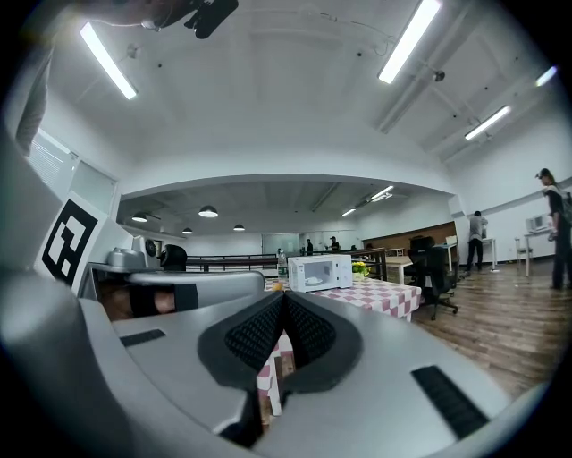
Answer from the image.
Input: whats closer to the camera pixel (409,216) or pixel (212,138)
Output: Pixel (212,138).
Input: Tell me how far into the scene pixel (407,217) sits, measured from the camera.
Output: 3.99 metres.
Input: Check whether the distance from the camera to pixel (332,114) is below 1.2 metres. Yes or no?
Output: No.
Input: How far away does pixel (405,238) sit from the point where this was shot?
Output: 4.11 metres.
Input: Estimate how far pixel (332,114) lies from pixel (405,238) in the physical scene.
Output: 4.82 metres.
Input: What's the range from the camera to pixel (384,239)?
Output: 4.96 metres.
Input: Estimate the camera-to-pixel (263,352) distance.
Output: 0.07 metres.
